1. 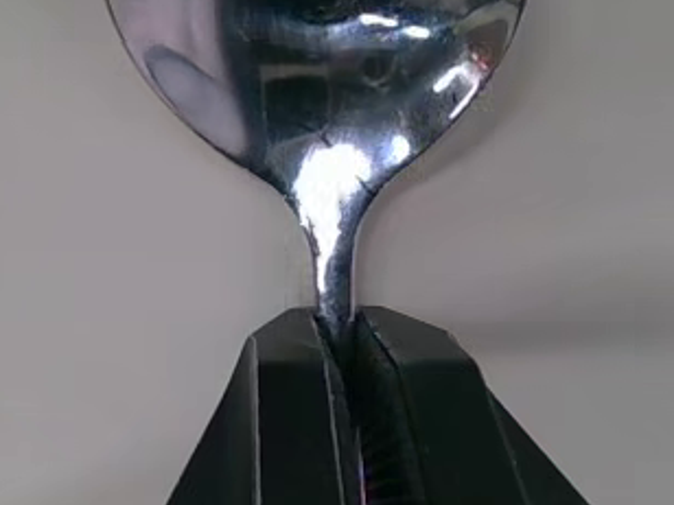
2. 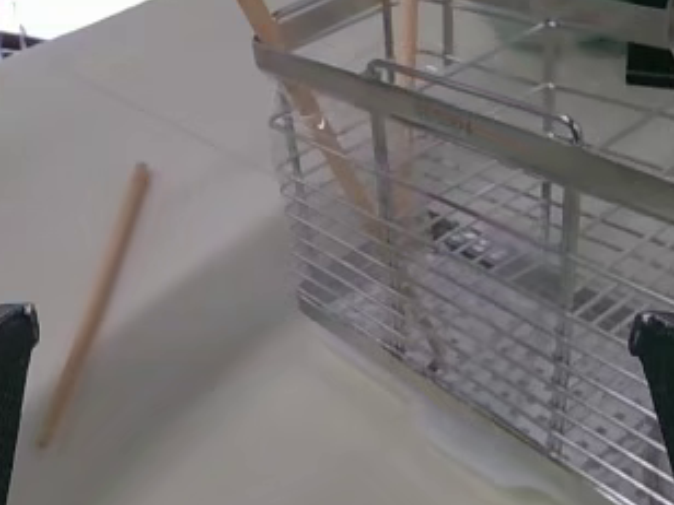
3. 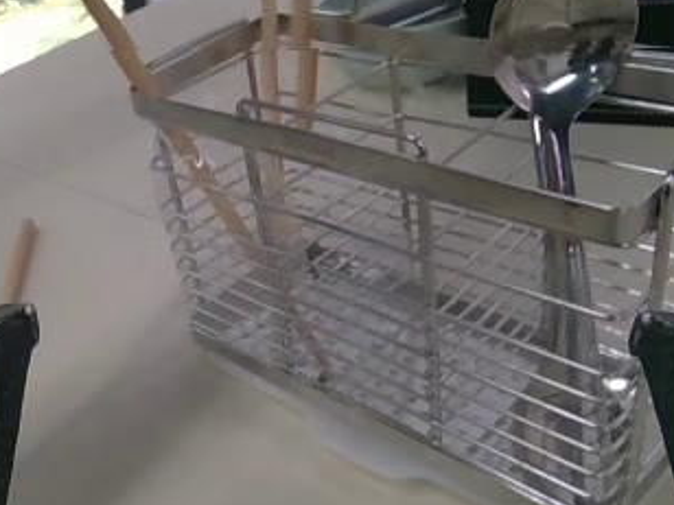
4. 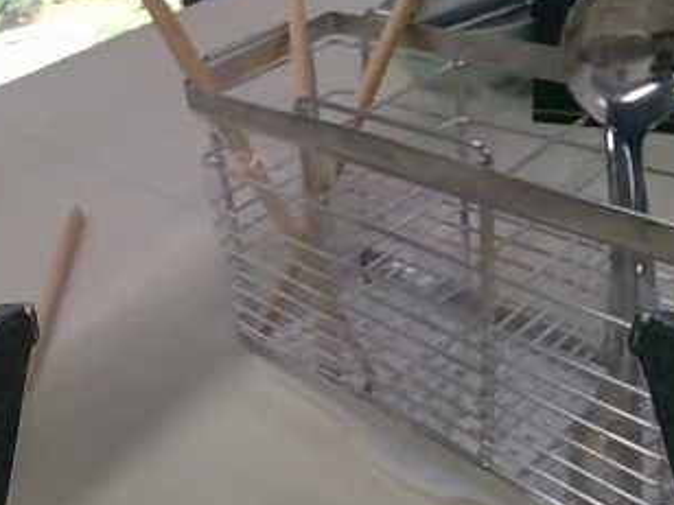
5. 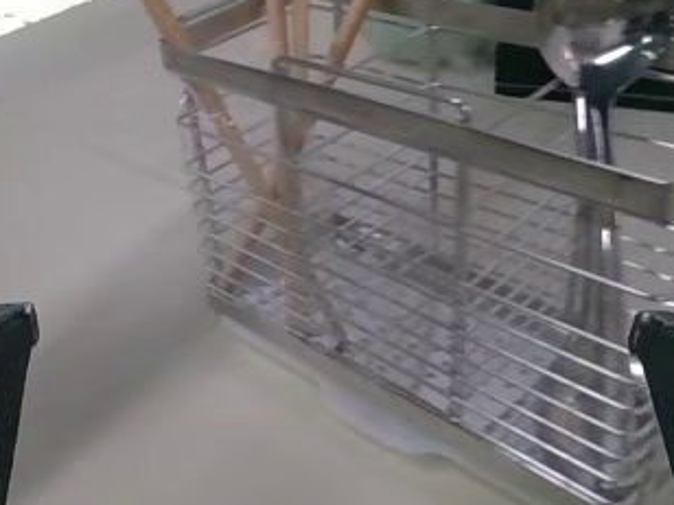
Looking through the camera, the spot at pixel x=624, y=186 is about 8.9 inches away.
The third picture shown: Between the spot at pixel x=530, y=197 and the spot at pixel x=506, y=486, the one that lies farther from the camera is the spot at pixel x=506, y=486.
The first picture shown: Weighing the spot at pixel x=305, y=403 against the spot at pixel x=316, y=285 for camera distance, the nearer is the spot at pixel x=305, y=403.
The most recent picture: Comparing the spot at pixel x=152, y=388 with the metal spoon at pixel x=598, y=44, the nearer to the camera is the metal spoon at pixel x=598, y=44.
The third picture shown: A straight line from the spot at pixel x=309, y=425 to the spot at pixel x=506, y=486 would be 3.4 inches long.
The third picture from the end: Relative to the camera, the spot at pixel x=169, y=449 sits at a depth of 14.0 inches.
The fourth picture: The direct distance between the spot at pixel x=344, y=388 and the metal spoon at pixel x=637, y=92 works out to 6.4 inches.
